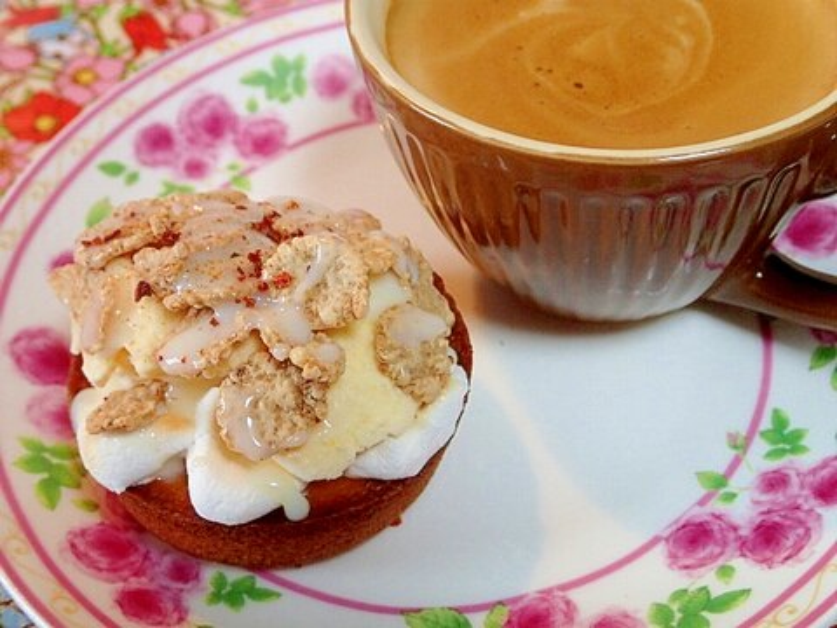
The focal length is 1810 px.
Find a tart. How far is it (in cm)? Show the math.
Position in the image: (260, 374)
Edge pixels: (51, 283), (445, 447)
Apparent size = √((445 - 51)² + (447 - 283)²) = 427 px
True size ≈ 7.2 cm
Distance from the camera = focal length × true size / apparent size = 1810 × 7.2 / 427 = 30.5 cm
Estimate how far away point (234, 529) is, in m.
0.303
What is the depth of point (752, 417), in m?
0.336
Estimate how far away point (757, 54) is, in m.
0.340
